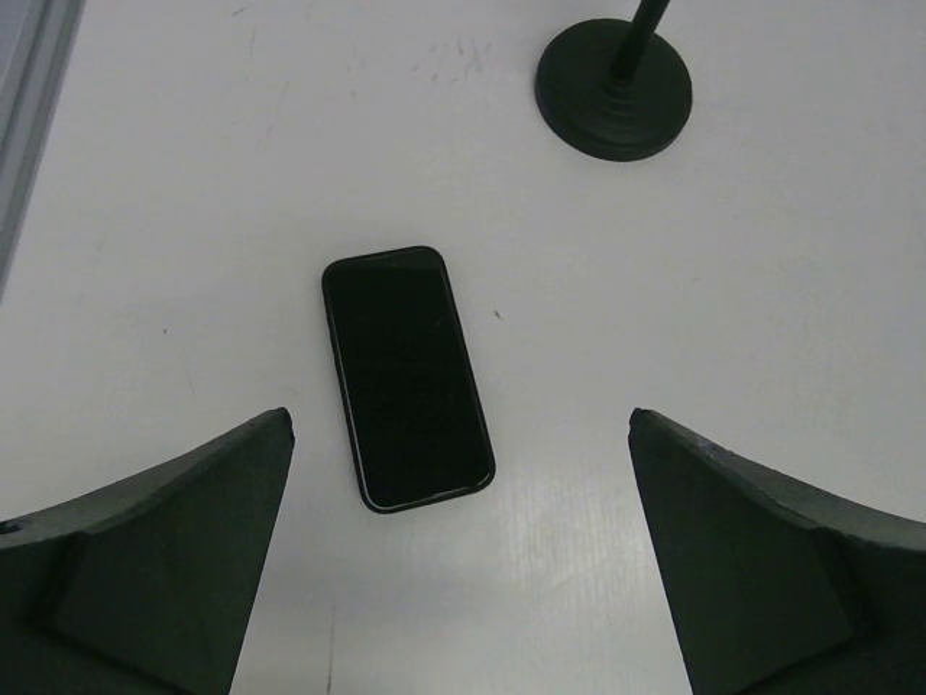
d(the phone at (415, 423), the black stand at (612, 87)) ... 263 mm
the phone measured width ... 74 mm
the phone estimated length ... 149 mm
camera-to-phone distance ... 317 mm
